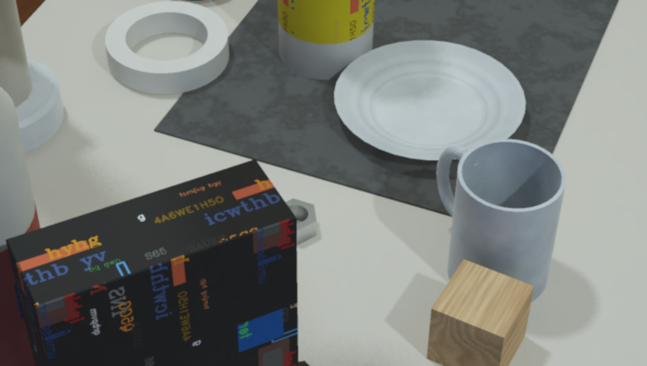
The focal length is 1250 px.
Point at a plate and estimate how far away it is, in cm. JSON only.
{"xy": [428, 98], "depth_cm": 112.2}
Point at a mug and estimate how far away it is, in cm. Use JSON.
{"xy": [500, 228], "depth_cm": 89.0}
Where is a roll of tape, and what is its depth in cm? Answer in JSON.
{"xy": [167, 71], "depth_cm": 111.6}
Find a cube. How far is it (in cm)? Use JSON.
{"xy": [478, 318], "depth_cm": 86.7}
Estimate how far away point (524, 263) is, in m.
0.914
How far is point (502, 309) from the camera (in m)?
0.873
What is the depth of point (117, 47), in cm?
114.2
